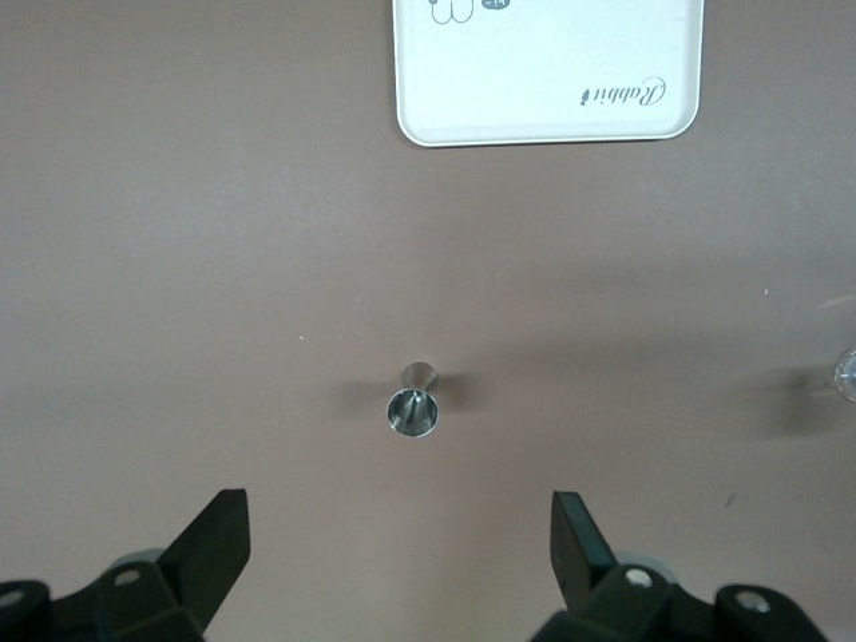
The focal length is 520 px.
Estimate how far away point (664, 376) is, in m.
0.585
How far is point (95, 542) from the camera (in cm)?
63.4
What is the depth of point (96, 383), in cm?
59.8
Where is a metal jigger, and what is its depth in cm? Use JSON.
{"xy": [411, 413], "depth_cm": 48.2}
